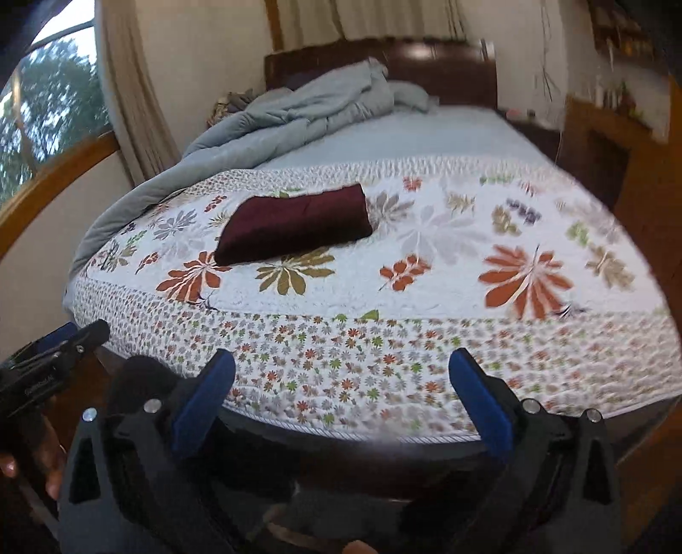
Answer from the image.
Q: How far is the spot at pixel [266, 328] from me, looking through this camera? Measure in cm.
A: Its depth is about 35.5 centimeters.
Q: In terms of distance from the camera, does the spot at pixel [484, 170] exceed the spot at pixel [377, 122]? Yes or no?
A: no
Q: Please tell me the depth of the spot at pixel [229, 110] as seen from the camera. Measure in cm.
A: Depth: 166.9 centimeters.
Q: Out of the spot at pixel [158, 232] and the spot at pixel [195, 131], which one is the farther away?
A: The farther one is the spot at pixel [195, 131].
